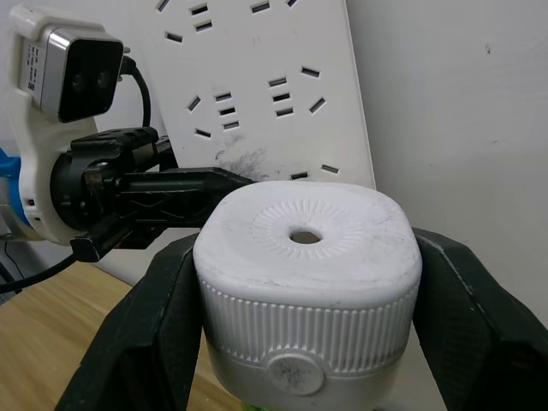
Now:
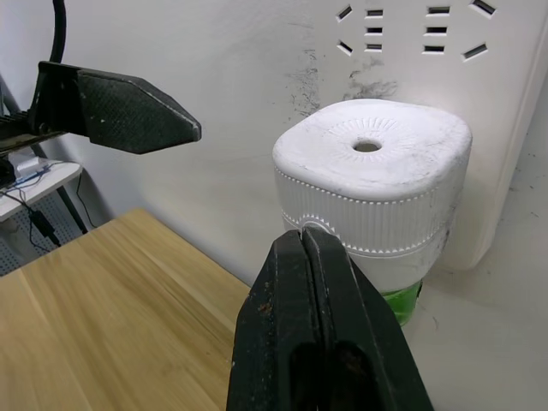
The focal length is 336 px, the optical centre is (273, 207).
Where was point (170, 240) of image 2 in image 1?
[110, 285]
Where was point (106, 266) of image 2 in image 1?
[46, 322]
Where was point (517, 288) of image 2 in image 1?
hidden
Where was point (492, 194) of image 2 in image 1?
hidden
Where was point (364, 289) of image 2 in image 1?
on the gripper
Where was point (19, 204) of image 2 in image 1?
out of view
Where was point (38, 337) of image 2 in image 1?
out of view
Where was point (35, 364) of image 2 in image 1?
out of view
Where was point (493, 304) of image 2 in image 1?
hidden
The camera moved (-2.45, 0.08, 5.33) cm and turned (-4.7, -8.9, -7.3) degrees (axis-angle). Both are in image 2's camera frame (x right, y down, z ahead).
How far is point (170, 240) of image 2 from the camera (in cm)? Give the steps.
Match in image 1: (110, 285)
Lens distortion: small
Corrected for the turn = (110, 285) rotated by (4.7, 8.9, 7.3) degrees = (166, 236)
Disparity in x = 166 - 170 = -4 px, too small to triangulate
Depth ≈ 46.4 cm
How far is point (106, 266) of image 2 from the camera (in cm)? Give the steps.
Match in image 1: (46, 322)
Lens distortion: small
Corrected for the turn = (46, 322) rotated by (4.7, 8.9, 7.3) degrees = (109, 260)
Disparity in y = 260 - 266 = -6 px, too small to triangulate
Depth ≈ 43.3 cm
